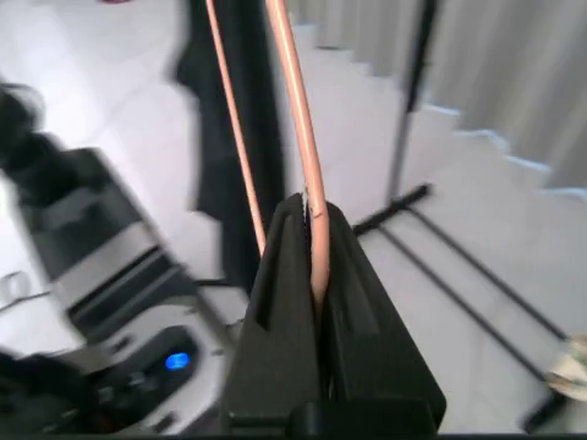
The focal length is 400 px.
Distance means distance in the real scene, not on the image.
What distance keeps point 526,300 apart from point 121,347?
47.14 inches

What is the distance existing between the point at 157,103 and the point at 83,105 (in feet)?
1.329

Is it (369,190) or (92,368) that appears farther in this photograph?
(369,190)

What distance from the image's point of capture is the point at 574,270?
1.274m

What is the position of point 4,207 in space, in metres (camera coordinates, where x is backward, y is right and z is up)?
(-1.541, -1.191, 0.053)

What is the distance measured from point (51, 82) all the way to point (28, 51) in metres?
0.485

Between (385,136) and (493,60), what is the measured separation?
1.535 ft

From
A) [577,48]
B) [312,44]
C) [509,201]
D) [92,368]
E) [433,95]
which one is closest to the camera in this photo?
[92,368]

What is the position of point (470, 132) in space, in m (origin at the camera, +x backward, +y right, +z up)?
(-1.679, 0.731, 0.366)

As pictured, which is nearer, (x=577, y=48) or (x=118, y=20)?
(x=577, y=48)

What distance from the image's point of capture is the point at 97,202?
0.543m

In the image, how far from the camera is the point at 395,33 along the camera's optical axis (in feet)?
5.784

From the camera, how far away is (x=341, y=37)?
2.049 m

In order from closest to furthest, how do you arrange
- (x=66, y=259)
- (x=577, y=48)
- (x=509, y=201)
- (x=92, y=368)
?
1. (x=92, y=368)
2. (x=66, y=259)
3. (x=577, y=48)
4. (x=509, y=201)

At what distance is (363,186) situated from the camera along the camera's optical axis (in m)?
1.536

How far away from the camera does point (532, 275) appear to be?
127.1cm

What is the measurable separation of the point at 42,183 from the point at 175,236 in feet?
3.042

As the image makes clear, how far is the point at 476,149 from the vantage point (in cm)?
162.2

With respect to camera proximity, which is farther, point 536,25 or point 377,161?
point 377,161

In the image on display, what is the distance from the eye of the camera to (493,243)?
1349 millimetres

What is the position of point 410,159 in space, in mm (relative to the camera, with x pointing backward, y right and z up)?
(-1607, 462, 244)

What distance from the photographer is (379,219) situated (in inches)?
55.07

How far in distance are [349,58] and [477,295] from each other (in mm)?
1383
